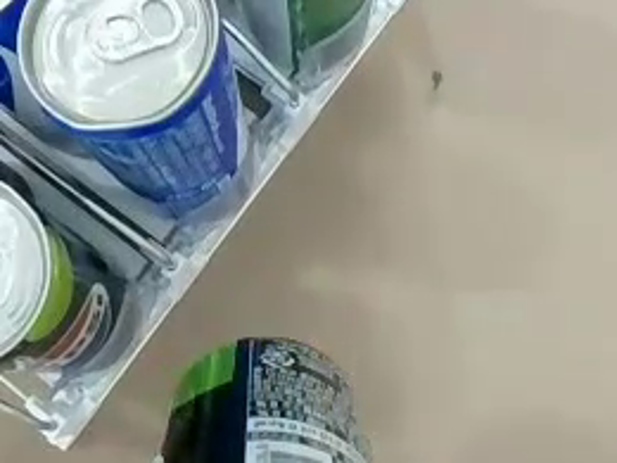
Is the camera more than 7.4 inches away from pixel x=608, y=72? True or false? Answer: True.
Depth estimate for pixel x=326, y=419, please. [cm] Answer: Roughly 16.2 centimeters.
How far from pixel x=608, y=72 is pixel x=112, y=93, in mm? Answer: I get 234 millimeters.
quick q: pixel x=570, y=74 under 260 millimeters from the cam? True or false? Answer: False.
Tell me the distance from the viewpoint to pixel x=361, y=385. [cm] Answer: It's about 33.4 centimeters away.
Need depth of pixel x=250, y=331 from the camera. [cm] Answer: It's 33.7 centimeters away.
